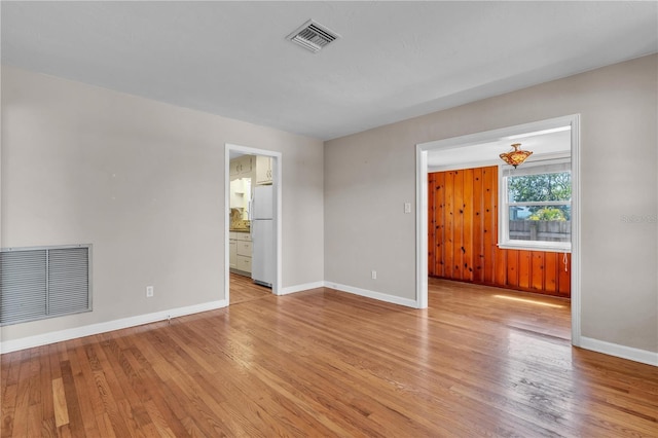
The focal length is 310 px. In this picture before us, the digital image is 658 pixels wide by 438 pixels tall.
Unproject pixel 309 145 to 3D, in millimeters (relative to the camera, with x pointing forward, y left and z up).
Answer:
(5242, 317, 1227)

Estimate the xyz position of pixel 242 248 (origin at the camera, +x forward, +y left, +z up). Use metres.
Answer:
(6.39, 1.77, -0.60)

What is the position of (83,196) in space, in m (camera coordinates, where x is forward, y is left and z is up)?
(3.09, 2.41, 0.22)

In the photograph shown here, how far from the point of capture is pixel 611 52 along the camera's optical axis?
8.21ft

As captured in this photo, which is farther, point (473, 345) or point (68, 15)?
point (473, 345)

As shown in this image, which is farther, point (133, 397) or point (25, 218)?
point (25, 218)

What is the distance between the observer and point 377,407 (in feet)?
6.34

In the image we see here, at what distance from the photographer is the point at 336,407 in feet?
6.34

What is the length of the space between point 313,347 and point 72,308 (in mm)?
2344

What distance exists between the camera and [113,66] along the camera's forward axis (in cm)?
273

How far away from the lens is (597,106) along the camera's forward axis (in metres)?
2.76

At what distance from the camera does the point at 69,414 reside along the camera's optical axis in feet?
6.10

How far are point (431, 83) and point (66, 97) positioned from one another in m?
3.53

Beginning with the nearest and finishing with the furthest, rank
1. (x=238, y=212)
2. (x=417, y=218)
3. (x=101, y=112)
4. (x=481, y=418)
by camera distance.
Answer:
(x=481, y=418) < (x=101, y=112) < (x=417, y=218) < (x=238, y=212)

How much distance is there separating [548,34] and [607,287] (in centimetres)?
214

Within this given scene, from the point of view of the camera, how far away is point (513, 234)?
5.67 metres

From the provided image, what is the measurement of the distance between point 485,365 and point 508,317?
1577 mm

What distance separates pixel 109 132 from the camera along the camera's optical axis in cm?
325

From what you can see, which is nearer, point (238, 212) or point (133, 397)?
point (133, 397)

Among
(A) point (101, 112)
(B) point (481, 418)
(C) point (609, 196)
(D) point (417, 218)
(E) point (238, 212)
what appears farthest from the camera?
(E) point (238, 212)

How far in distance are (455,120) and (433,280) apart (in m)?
3.60

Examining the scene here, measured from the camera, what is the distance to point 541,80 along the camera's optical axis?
3002 millimetres

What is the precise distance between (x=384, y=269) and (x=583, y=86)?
296cm
